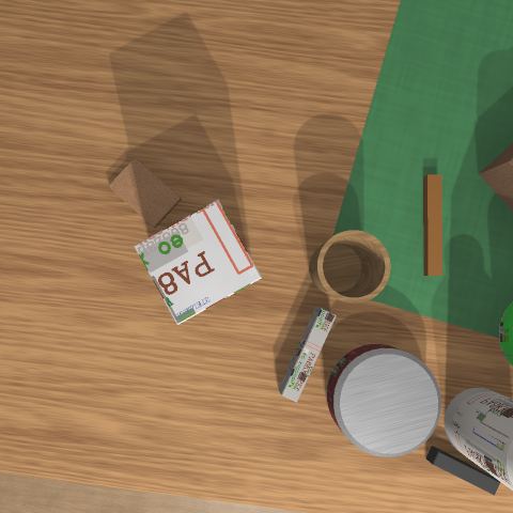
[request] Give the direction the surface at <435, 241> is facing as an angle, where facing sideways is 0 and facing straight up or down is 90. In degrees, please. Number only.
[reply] 90
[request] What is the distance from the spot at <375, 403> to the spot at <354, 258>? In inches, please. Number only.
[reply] 5
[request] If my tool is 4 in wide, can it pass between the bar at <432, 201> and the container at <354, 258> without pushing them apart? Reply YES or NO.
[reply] NO
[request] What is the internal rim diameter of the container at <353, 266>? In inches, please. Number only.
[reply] 2
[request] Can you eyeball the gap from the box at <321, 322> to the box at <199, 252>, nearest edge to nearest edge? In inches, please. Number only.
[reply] 2
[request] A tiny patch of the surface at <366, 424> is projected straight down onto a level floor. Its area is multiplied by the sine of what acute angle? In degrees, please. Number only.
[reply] 90
